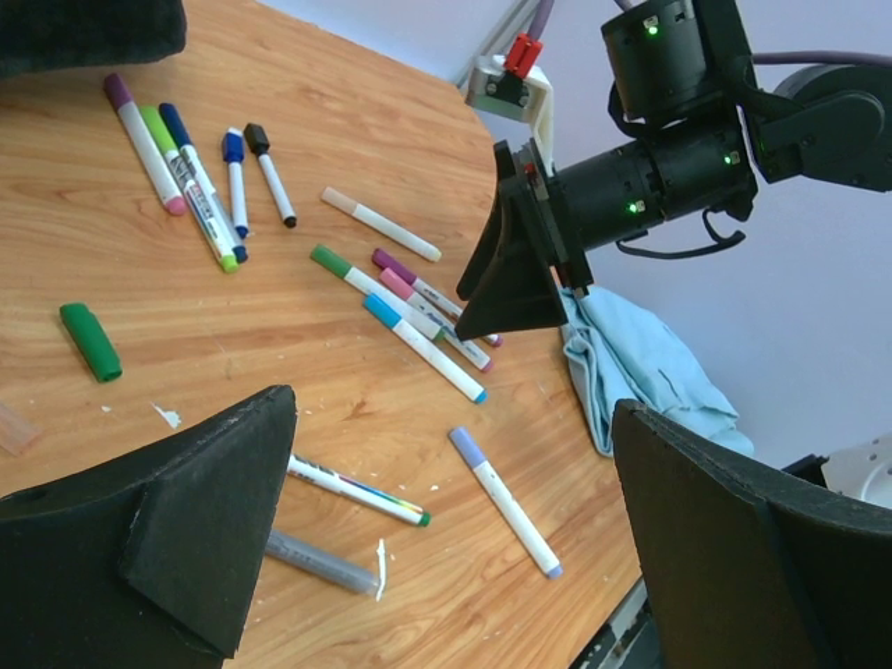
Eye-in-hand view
Input: Is the lavender cap at <119, 96> to the gripper's left or to its right?
Output: Left.
Input: In the approach direction, what's the distance between the fingertips and the green cap at <324, 254>? No need to be exact.
Output: About 0.23 meters.
Input: Suppose you drive the end effector forward by 0.1 meters. Would you still come up short of the pink cap at <392, 279>?
Output: Yes.
